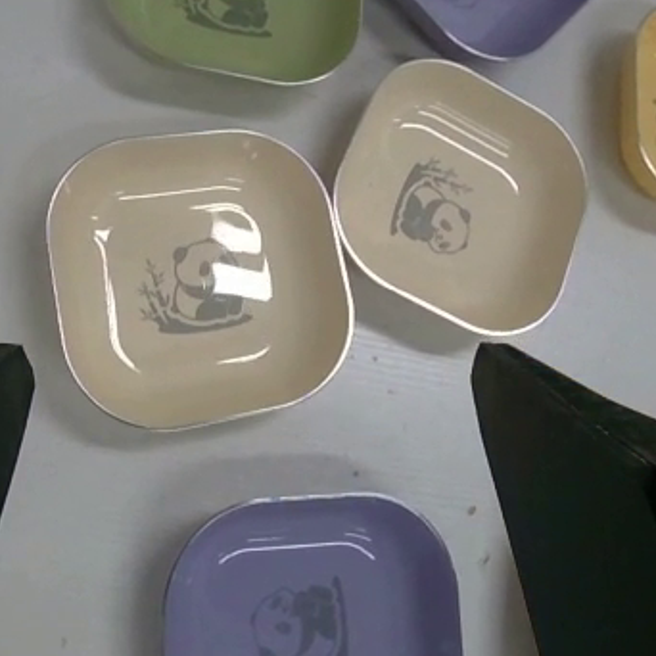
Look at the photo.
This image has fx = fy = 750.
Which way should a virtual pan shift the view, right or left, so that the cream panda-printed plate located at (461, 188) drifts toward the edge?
left
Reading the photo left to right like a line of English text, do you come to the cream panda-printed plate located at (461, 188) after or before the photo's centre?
after
